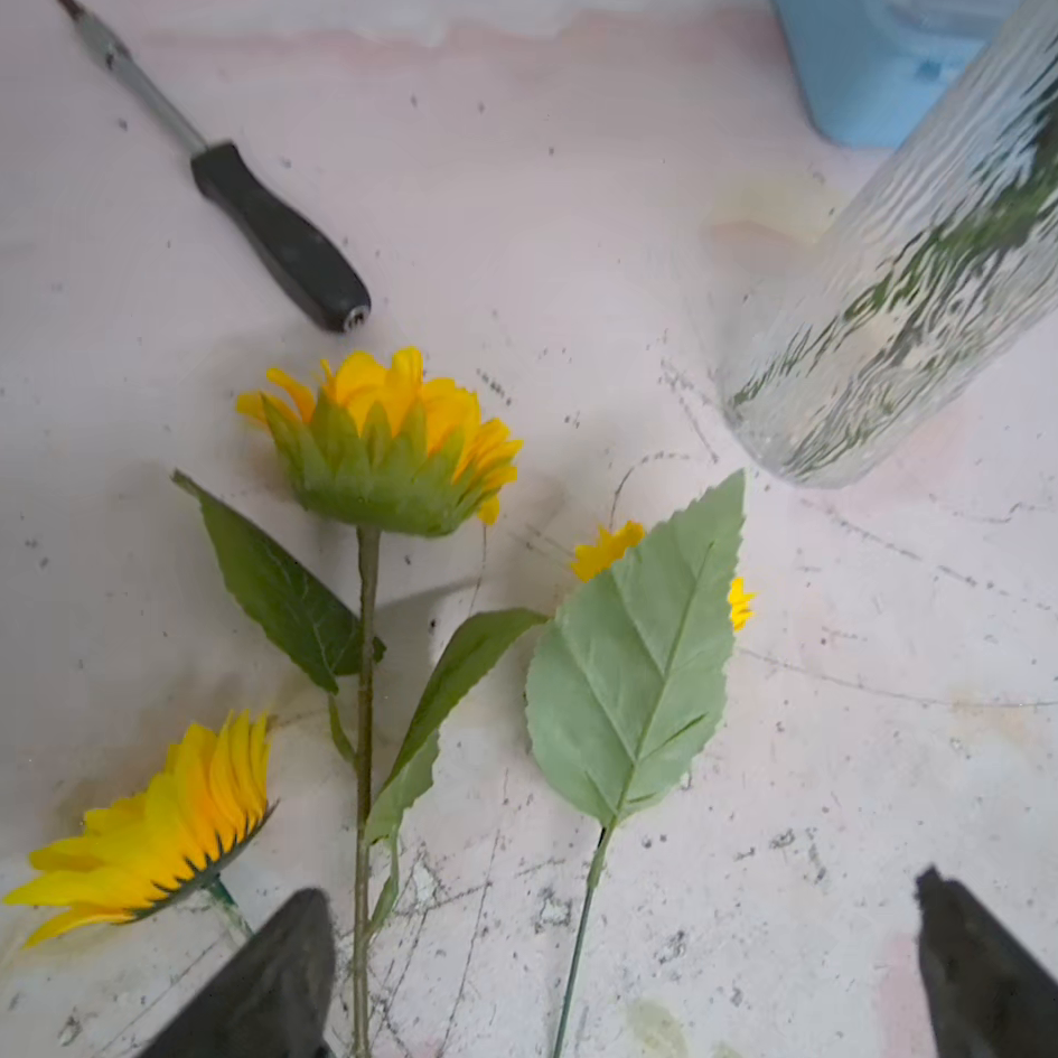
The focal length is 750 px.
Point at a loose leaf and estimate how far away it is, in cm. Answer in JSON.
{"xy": [639, 664], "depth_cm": 24.8}
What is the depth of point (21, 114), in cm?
29.8
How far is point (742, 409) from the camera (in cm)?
33.1
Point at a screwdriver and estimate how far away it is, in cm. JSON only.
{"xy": [268, 218], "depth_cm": 29.1}
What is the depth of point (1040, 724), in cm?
33.5
